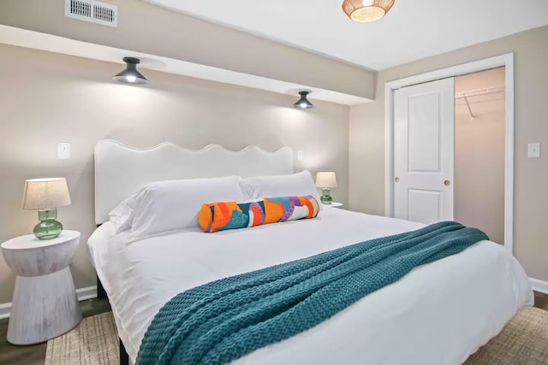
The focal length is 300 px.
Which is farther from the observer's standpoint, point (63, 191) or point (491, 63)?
point (491, 63)

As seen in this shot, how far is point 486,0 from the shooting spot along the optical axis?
2.16 metres

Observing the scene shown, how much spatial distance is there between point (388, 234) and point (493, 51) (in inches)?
89.7

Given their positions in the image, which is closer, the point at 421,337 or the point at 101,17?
the point at 421,337

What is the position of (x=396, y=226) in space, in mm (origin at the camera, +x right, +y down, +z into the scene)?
(888, 322, 2154)

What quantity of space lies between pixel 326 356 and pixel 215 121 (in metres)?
2.50

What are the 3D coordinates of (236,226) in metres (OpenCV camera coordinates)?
(-0.26, 0.31, 2.11)

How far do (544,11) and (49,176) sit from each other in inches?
157

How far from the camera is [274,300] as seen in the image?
98 cm

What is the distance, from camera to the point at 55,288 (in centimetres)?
192

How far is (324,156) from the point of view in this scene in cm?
393

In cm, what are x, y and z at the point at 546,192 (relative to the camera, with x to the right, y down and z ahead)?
(235, 9, 257)

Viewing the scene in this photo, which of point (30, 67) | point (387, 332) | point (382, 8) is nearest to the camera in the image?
point (387, 332)

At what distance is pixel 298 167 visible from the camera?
3668 mm

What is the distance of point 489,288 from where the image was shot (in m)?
1.44

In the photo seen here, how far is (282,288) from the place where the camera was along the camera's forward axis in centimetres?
108

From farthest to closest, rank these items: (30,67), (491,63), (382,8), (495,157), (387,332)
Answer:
(495,157) > (491,63) > (30,67) > (382,8) > (387,332)

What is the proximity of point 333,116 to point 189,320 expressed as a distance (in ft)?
11.6

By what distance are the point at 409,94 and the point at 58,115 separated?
354cm

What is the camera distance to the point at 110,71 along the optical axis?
2.43m

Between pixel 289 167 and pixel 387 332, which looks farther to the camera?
pixel 289 167

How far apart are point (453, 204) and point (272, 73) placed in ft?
7.86

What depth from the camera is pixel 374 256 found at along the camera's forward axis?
4.48ft
